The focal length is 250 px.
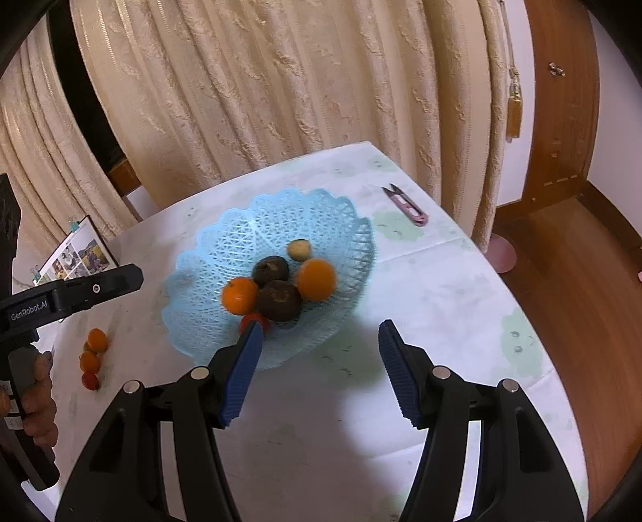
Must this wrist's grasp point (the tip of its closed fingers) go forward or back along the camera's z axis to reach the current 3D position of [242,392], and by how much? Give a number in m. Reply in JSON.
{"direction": "back", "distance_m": 0.048}

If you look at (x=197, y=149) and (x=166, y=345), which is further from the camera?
(x=197, y=149)

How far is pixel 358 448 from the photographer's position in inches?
5.42

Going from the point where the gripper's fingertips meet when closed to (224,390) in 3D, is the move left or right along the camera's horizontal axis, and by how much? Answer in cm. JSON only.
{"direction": "left", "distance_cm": 3.2}

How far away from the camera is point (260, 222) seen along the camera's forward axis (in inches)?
11.70

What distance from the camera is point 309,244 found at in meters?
0.263

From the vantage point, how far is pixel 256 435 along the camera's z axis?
0.159 m

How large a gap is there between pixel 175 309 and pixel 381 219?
0.253 metres

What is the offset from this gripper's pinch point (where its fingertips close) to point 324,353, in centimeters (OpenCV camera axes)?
(0.5, 3.9, 6.8)

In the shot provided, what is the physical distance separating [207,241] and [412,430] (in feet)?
0.932

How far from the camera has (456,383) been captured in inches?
2.59

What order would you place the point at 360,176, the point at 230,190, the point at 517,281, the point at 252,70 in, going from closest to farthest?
the point at 360,176, the point at 230,190, the point at 252,70, the point at 517,281

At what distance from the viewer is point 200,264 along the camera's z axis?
266 millimetres

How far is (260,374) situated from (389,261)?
166mm

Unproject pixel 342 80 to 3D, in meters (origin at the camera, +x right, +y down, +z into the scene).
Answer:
(0.070, -0.522, 0.559)

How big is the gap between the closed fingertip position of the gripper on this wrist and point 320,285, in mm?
82

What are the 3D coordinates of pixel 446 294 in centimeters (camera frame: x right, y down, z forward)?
(11.7, 2.8, 20.3)

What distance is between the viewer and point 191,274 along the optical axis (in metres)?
0.252

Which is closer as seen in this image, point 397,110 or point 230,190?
point 230,190

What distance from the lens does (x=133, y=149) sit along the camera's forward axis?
1.613ft

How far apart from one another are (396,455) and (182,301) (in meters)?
0.239

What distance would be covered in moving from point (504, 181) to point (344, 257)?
1.213 metres

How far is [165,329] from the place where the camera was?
10.23 inches

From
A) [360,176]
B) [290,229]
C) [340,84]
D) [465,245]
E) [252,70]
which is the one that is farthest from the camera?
[340,84]

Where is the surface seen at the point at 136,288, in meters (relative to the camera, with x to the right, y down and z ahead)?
(-0.121, 0.017, 0.132)

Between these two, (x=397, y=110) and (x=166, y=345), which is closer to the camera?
(x=166, y=345)
